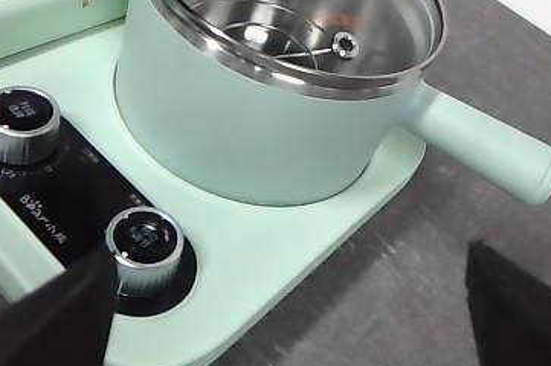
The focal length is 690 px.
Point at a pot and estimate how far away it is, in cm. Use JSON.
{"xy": [267, 70], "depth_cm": 29.0}
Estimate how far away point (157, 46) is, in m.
0.315
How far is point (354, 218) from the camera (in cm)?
36.3
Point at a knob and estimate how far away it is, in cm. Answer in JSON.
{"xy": [20, 116], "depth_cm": 31.3}
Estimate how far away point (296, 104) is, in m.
0.299
